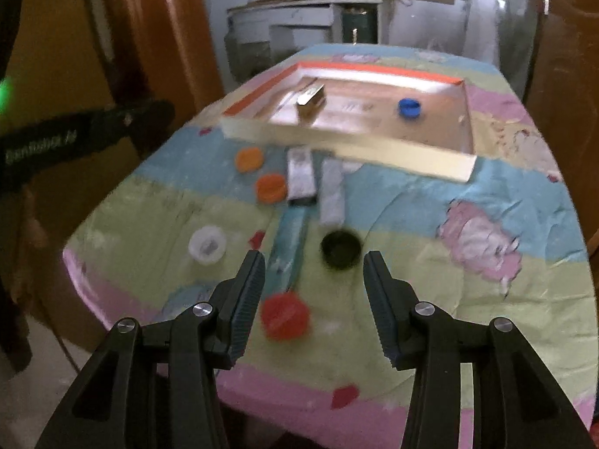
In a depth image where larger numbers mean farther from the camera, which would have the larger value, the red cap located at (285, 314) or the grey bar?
the grey bar
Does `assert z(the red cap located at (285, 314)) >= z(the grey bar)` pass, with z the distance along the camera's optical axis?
no
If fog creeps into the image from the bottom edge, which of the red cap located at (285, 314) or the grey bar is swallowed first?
the red cap
